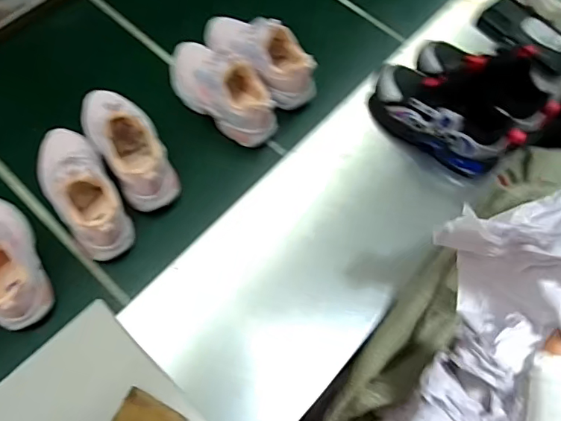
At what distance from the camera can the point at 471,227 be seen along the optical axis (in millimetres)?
453

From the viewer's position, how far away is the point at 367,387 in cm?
59.6

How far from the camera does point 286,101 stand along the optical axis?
2.422 ft

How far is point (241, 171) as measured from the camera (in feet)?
2.32

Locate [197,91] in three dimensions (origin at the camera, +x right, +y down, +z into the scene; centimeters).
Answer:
(-12.7, -18.0, 70.9)

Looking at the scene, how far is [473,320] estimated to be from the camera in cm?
49.4

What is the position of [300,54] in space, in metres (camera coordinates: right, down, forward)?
(0.027, -0.231, 0.714)

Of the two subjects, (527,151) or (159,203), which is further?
(527,151)

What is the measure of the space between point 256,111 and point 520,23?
481 mm

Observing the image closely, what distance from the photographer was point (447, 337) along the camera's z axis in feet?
2.11

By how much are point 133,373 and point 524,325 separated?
403mm

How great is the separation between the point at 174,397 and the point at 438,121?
1.613 ft

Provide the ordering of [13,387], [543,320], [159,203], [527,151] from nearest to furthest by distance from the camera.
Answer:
[543,320] → [13,387] → [159,203] → [527,151]

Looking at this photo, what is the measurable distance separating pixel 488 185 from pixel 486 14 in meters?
0.32

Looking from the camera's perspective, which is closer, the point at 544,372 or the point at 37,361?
the point at 544,372

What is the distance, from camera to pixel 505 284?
0.49 metres

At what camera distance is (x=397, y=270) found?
625mm

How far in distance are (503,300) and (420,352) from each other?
0.558 ft

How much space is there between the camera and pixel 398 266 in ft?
2.05

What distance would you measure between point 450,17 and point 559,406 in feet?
2.12

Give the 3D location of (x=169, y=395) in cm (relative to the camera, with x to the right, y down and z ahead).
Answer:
(-12.6, 20.8, 52.7)

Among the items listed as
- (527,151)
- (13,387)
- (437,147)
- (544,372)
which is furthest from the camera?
(527,151)

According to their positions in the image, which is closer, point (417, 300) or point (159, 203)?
point (417, 300)
